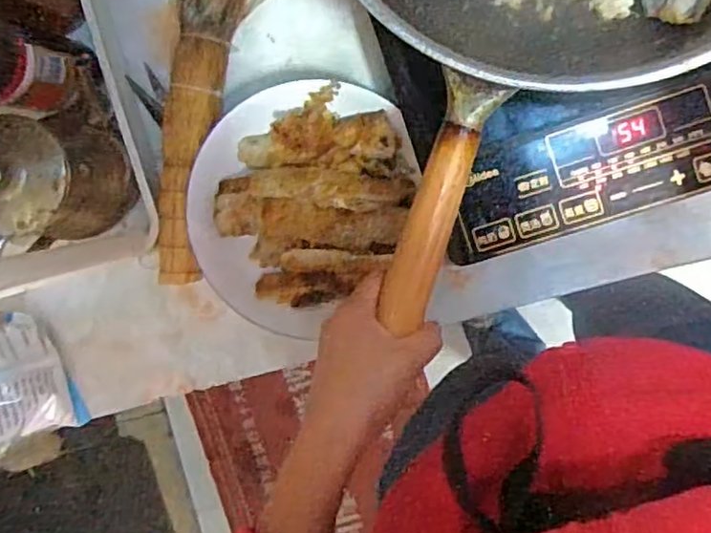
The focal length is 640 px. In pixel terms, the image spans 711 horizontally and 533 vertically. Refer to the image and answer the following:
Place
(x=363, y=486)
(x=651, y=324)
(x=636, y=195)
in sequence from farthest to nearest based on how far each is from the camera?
(x=651, y=324)
(x=636, y=195)
(x=363, y=486)

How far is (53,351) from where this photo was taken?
56.8 centimetres

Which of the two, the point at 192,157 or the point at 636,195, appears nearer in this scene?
the point at 636,195

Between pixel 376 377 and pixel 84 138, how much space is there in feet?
0.897

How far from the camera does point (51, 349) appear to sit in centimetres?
56.7

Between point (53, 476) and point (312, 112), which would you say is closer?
point (312, 112)

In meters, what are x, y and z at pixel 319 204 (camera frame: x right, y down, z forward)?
(-0.026, -0.047, 0.467)

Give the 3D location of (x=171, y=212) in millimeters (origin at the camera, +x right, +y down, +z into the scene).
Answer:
(-142, -44, 498)

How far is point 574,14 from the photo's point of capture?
1.293ft

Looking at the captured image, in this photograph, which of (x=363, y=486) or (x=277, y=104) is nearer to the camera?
(x=363, y=486)

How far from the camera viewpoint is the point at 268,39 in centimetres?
50.2

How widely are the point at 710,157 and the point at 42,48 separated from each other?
0.474 meters

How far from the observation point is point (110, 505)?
1.785 metres

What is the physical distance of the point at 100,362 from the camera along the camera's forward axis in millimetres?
577

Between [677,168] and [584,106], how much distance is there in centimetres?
7.4

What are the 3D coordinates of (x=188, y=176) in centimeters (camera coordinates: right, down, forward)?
(-12.6, -7.0, 48.4)

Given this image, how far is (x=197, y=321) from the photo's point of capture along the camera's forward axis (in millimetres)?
560

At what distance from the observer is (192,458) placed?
142.4 centimetres

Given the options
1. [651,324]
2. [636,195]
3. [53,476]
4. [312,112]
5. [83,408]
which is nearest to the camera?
[636,195]

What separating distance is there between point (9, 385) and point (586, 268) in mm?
467

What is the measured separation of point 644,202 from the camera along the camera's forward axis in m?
0.422

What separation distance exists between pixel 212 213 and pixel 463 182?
20.3 centimetres

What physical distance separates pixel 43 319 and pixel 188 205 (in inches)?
7.23
